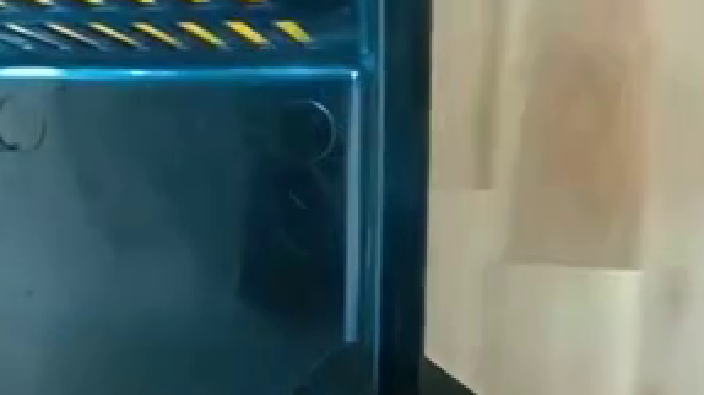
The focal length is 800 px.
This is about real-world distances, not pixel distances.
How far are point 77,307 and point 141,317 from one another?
0.02 meters

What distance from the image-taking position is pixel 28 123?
6.86 inches

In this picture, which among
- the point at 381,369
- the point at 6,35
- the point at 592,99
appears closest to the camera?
the point at 381,369

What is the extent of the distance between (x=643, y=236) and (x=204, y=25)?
154mm

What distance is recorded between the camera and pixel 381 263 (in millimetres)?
88

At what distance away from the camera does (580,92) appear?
0.826 ft

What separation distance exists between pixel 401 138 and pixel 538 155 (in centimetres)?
17.0

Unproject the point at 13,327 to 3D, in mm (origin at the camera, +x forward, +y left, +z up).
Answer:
(178, 78, -30)

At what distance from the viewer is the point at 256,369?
16.3 centimetres

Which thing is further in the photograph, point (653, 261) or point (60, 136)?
point (653, 261)

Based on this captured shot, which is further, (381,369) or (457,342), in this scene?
(457,342)

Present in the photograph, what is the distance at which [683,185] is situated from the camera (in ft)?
0.79

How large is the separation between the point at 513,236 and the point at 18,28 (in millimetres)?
154

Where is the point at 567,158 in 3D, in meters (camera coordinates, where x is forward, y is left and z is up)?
(0.248, -0.066, 0.012)

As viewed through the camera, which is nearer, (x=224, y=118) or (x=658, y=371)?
(x=224, y=118)

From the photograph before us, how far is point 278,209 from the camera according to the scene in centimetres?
16.1

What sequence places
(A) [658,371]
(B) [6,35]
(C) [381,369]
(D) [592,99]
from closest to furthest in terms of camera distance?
(C) [381,369]
(B) [6,35]
(A) [658,371]
(D) [592,99]

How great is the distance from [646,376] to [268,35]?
5.96 inches

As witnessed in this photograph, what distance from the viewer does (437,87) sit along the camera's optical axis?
26.1cm

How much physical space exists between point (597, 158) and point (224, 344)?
136mm

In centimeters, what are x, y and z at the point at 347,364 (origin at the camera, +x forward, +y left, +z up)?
(9.5, 0.1, -2.0)

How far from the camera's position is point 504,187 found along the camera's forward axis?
24.9cm

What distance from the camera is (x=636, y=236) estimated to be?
238mm
